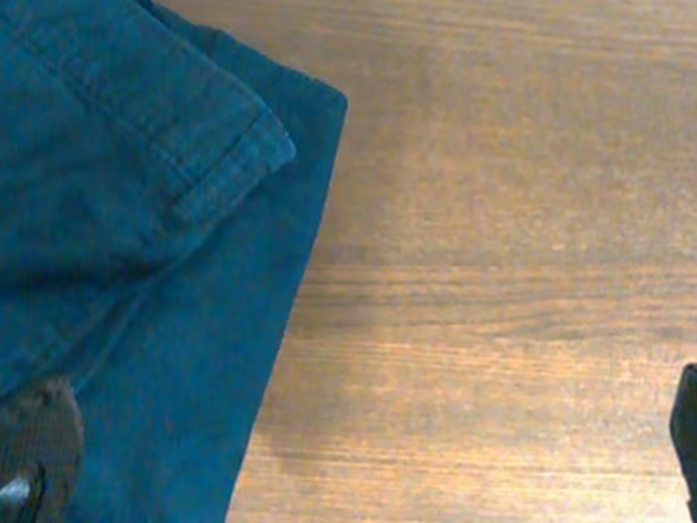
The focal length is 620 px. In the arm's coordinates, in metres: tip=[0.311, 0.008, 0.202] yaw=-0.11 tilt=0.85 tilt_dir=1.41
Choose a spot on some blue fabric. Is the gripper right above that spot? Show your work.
Blue fabric: at (53, 161)
Where the gripper would land: (355, 424)
Offset right in the image ~ -0.104 m
Offset up in the image ~ 0.079 m
Image right, in the arm's axes = (cos(yaw), sin(yaw)) = (cos(-0.11), sin(-0.11)) = (0.994, -0.110)
Image up, in the arm's axes = (-sin(yaw), cos(yaw)) = (0.110, 0.994)
Move = offset right * image right + offset up * image up = -0.104 * (0.994, -0.110) + 0.079 * (0.110, 0.994) = (-0.095, 0.090) m
New position = tip + move = (0.311, 0.008) + (-0.095, 0.090) = (0.216, 0.098) m
Length of the move = sqrt((-0.095)**2 + 0.090**2) = 0.131 m
Lined up (within 0.02 m)? 0.131 >= 0.02, so no
